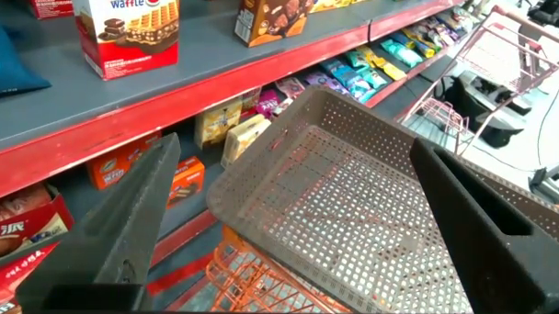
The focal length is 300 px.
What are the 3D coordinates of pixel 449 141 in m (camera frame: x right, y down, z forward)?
(1.064, -0.096, 1.890)

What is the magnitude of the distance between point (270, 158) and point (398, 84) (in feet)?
3.669

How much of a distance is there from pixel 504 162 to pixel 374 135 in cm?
188.6

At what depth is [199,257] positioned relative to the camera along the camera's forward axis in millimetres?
998

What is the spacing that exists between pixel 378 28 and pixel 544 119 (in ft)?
8.187

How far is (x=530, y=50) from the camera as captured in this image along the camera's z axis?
1413 mm

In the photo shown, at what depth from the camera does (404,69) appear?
1.428 meters

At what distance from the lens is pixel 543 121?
2.372 meters

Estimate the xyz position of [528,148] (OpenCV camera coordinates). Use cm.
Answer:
(173.9, -6.1, 210.7)

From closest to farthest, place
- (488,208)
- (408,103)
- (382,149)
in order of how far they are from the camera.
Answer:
(488,208), (382,149), (408,103)

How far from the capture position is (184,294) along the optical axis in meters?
0.971

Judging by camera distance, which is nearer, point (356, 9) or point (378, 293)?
point (378, 293)

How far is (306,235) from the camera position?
1.459 ft

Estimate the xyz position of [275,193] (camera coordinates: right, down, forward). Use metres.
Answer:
(-0.007, 0.057, 0.479)

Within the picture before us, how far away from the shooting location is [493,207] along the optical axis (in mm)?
86

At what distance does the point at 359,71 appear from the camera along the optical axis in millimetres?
1291

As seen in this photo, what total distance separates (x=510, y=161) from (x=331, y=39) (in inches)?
78.59

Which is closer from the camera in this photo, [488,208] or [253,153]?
[488,208]

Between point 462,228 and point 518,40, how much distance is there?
180.7cm

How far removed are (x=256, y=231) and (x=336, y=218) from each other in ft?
0.561

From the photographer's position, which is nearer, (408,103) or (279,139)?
(279,139)

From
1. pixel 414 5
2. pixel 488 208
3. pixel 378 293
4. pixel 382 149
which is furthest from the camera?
pixel 414 5

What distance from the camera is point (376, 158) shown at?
0.579 m
